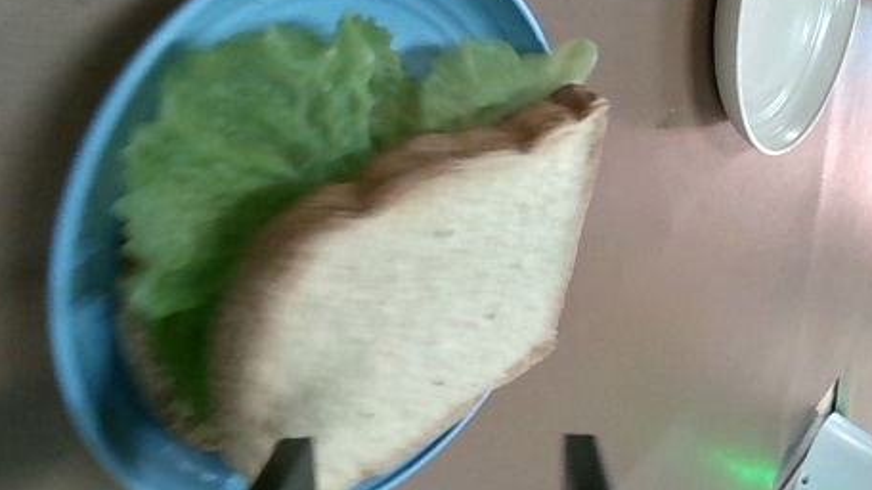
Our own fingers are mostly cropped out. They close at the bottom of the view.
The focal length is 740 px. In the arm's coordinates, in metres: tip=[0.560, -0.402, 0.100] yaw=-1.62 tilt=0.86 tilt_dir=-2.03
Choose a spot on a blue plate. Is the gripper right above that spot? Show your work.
Blue plate: pixel (90, 301)
Where the gripper would land: (309, 382)
Gap right in the picture ≈ -0.033 m
Gap up in the picture ≈ 0.021 m
Picture right, in the arm's axes = (cos(yaw), sin(yaw)) = (cos(-1.62), sin(-1.62)) = (-0.049, -0.999)
Picture up, in the arm's axes = (-sin(yaw), cos(yaw)) = (0.999, -0.049)
Move = gap right × picture right + gap up × picture up = -0.033 × (-0.049, -0.999) + 0.021 × (0.999, -0.049) = (0.023, 0.032) m
New position = tip + move = (0.560, -0.402) + (0.023, 0.032) = (0.583, -0.370) m
Distance to move = √(0.023² + 0.032²) = 0.039 m
Lined up (within 0.02 m)? 0.039 ≥ 0.02, so no
